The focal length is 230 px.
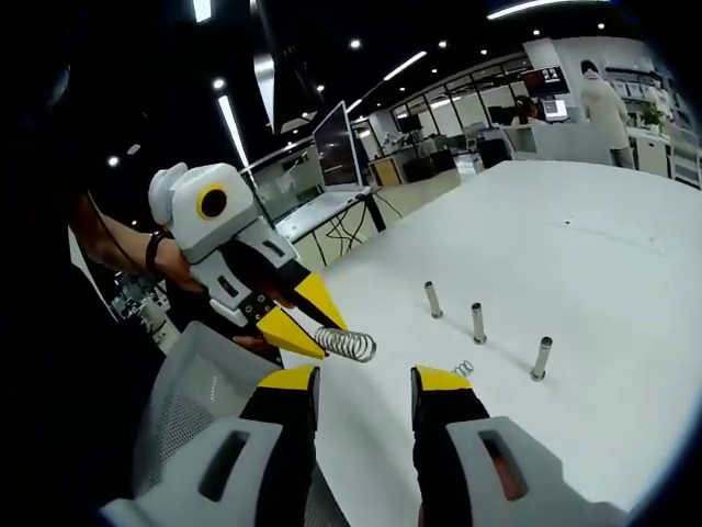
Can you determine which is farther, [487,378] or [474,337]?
[474,337]

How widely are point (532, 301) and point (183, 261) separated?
424mm

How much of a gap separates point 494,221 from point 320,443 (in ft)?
1.77

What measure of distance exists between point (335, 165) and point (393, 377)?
2.029 feet

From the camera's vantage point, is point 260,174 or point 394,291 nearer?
point 394,291

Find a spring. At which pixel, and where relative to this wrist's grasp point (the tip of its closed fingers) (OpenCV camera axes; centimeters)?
(349, 344), offset (-1.0, -1.8, 0.3)

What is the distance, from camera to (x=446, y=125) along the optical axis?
480.7 centimetres

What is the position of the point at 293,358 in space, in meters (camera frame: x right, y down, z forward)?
(-0.114, 0.154, 0.365)

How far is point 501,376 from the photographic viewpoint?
19.4 cm

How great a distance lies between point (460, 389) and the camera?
7.6cm

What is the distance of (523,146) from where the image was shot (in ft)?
4.98

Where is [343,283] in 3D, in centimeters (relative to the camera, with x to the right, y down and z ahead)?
(-3.6, 3.5, 52.3)

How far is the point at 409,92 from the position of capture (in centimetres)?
476.9

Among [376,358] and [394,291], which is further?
[394,291]

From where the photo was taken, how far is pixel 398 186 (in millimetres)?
4972

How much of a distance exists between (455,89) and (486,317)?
257.01 inches

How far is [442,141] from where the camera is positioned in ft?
15.52

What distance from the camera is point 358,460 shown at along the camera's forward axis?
178 mm
